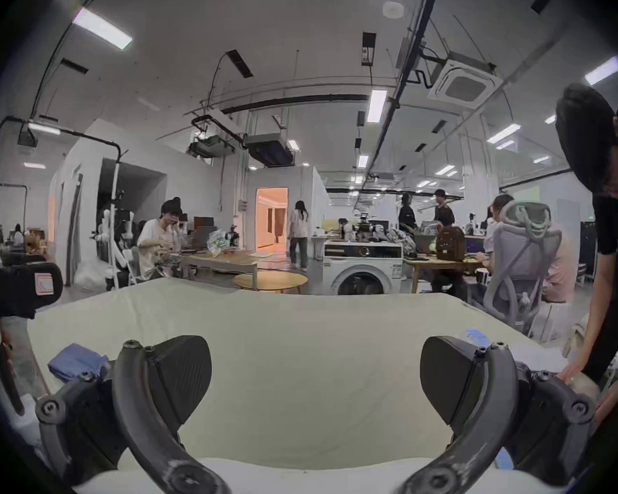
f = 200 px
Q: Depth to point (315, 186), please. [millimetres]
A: About 6630mm.
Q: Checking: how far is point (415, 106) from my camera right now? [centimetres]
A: About 477.0cm.
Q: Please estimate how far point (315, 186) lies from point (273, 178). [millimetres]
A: About 1465mm.
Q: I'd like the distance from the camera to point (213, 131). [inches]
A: About 190.2in.
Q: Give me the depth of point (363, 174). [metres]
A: About 7.675m.
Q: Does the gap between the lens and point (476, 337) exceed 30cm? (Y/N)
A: Y.
